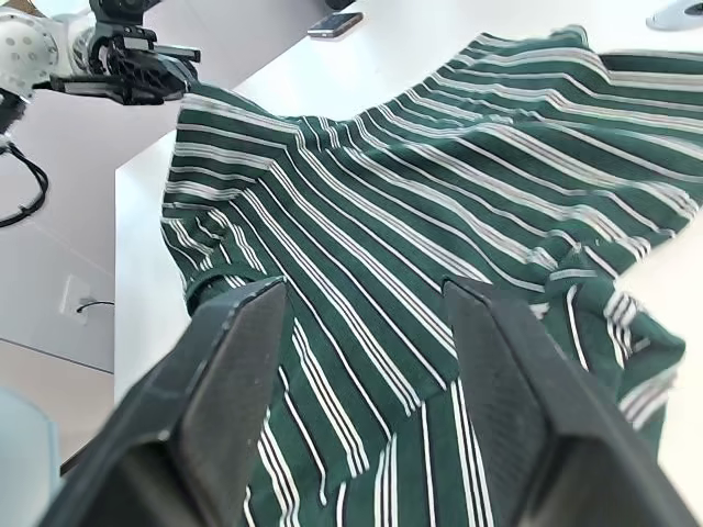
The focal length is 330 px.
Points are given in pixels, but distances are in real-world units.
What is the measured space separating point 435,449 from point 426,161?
222 millimetres

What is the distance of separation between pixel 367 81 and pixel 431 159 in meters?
0.231

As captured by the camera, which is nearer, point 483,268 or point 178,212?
point 483,268

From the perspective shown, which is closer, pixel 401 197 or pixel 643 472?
pixel 643 472

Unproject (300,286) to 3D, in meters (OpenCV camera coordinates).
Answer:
(-0.044, 0.007, 0.261)

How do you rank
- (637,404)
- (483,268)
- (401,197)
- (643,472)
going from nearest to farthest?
(643,472)
(637,404)
(483,268)
(401,197)

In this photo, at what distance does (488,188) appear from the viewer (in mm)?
240

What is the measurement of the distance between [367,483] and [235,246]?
24.7 centimetres

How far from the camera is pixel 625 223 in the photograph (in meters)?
0.178

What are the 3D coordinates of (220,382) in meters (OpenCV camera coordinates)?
(-0.025, 0.020, 0.062)

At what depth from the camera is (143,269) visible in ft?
1.294

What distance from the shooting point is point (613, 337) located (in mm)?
147

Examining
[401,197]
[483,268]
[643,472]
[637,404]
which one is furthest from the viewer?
[401,197]

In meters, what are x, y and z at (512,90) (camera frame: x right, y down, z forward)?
(0.137, -0.164, 0.294)

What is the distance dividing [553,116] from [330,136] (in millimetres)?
216

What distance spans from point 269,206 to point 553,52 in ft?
0.961

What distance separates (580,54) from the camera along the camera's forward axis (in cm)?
26.4

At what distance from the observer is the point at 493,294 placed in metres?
0.078

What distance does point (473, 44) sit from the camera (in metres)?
0.380

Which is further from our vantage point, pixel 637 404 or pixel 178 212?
pixel 178 212

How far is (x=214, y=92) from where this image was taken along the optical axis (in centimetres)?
33.5

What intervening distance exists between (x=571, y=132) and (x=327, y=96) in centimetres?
34.5

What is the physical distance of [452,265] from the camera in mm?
214
